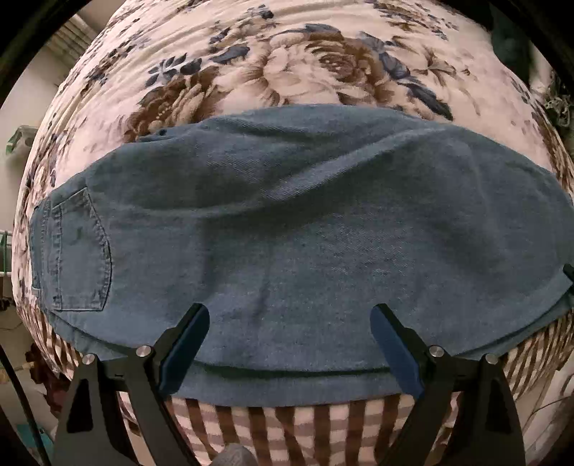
What distance is the spot at (248, 77) from the camera at?
[A] 32.0 cm
[B] 15.4 cm
B
If you stretched a string from the bed seen at (323, 65) straight to the spot at (108, 309), how long would it be?
[A] 15.7 cm
[B] 28.7 cm
B
In this picture, how far from the camera is the spot at (324, 199)?
[A] 12.9 cm
[B] 6.1 cm
A
Work out how far the spot at (209, 236) is from the spot at (248, 77).
[A] 14.7 cm
[B] 24.0 cm
A
If I'm looking through this camera, how far away is the bed seen at (323, 65)?
[A] 30.0 cm
[B] 21.2 cm
[C] 10.6 cm
[D] 15.0 cm
D
What's the depth of the spot at (108, 309) in this frame?
[A] 13.3 cm
[B] 8.9 cm
[C] 6.0 cm
[D] 4.1 cm
A
What distance is the spot at (264, 59) from the camera at?
[A] 30.1 cm
[B] 113.5 cm
[C] 15.5 cm
[D] 58.5 cm
C
